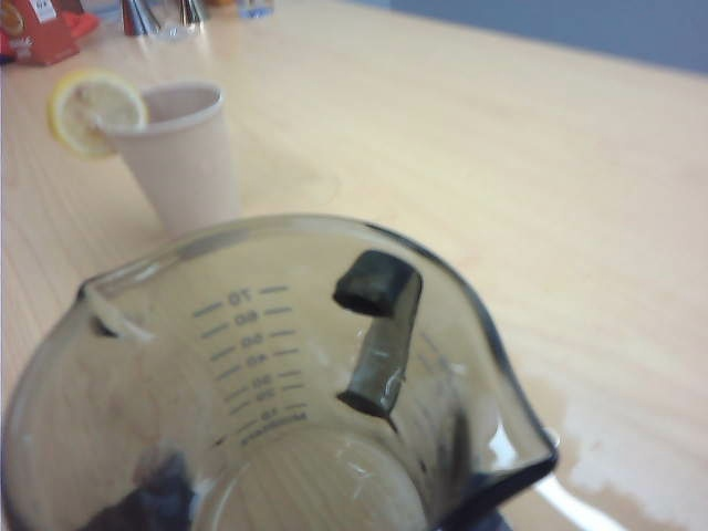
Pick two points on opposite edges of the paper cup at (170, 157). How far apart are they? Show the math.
Real size ~ 9.7 cm
Edges: (151, 88), (190, 229)
Size in the image = sqrt((190 - 151)**2 + (229 - 88)**2) = 146 px
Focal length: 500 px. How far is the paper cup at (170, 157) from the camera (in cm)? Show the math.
Distance from the camera = focal length * real size / size in the image = 500 * 9.7 / 146 = 33.2 cm
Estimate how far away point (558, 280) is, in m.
0.297
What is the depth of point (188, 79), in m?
0.646
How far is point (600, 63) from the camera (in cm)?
56.4
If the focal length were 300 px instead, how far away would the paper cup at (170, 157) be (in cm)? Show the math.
Distance from the camera = focal length * real size / size in the image = 300 * 9.7 / 146 = 19.9 cm
